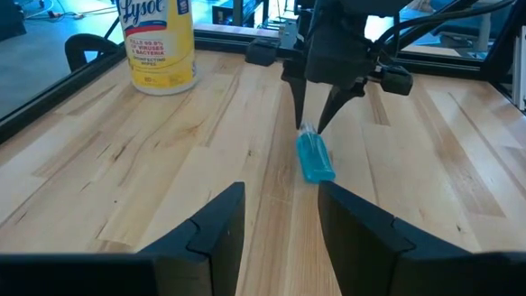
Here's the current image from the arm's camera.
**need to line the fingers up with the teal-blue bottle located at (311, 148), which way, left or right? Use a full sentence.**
The lateral correction needed for the teal-blue bottle located at (311, 148) is to the right.

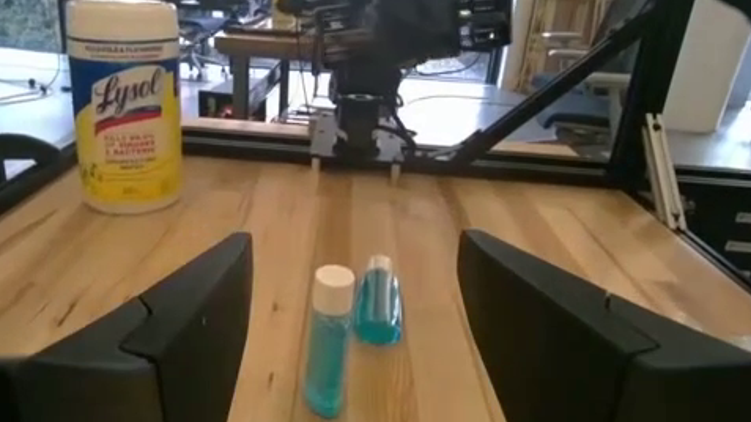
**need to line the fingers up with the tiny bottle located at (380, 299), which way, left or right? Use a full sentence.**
The lateral correction needed for the tiny bottle located at (380, 299) is to the right.

